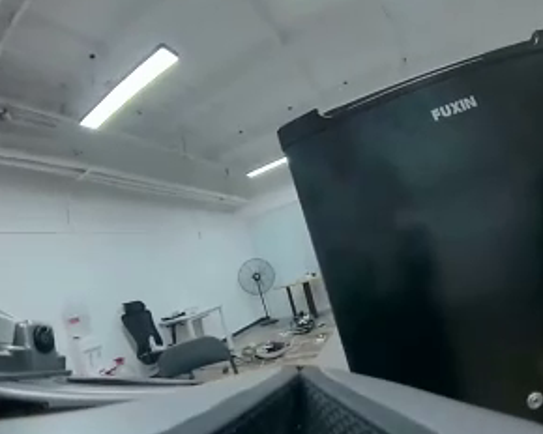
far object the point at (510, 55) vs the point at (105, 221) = The point at (105, 221).
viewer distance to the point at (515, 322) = 0.23 metres.
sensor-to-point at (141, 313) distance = 3.76 metres.
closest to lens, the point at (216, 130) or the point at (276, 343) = The point at (276, 343).
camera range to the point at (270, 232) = 5.78 metres.
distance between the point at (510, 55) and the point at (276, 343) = 3.99 metres.
